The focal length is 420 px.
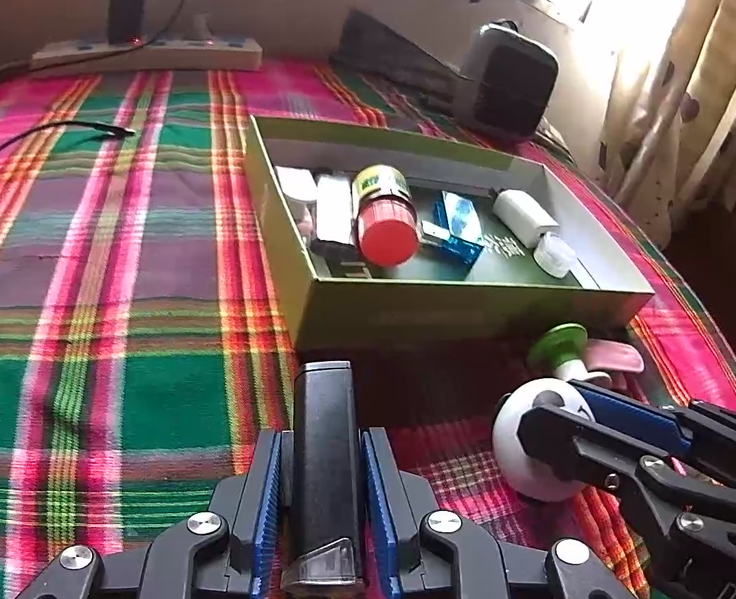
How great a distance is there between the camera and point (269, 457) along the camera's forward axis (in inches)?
3.91

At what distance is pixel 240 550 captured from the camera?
0.067 metres

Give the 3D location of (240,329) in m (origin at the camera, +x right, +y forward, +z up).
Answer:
(-0.049, 0.158, -0.011)

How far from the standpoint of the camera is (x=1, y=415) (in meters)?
0.099

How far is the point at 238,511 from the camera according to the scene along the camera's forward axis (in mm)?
78

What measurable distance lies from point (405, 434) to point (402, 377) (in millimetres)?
26

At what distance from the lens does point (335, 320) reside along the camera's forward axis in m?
0.151

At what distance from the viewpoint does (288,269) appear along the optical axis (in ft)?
0.520

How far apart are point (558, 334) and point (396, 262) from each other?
0.272ft

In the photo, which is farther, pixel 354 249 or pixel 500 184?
pixel 500 184

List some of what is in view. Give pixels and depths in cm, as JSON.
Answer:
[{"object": "green box", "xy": [456, 316], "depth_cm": 17.3}, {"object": "power strip", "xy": [147, 53], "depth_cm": 34.3}]

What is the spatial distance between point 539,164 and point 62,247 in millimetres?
340

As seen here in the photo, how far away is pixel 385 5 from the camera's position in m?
0.485

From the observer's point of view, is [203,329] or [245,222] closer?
[203,329]

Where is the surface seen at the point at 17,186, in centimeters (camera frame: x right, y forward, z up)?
(-19.8, 17.6, 7.1)

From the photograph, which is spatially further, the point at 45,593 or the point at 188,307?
the point at 188,307

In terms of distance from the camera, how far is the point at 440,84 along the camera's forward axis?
1.736 ft

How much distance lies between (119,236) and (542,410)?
191 mm
